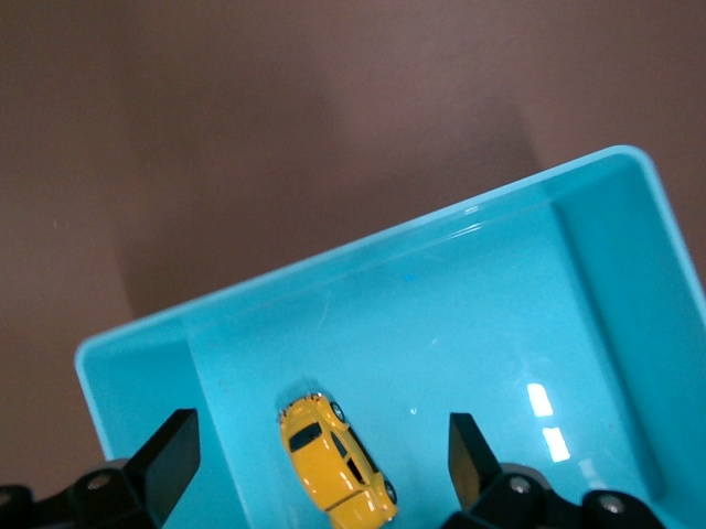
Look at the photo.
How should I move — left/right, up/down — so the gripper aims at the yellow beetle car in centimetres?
0.3 cm to the right / 9.8 cm down.
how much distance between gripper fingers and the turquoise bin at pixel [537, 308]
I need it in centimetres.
20.1 cm.
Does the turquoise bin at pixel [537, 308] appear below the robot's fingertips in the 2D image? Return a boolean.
False.
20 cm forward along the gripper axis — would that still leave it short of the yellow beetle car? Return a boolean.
False
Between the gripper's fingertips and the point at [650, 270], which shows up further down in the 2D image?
The gripper's fingertips.
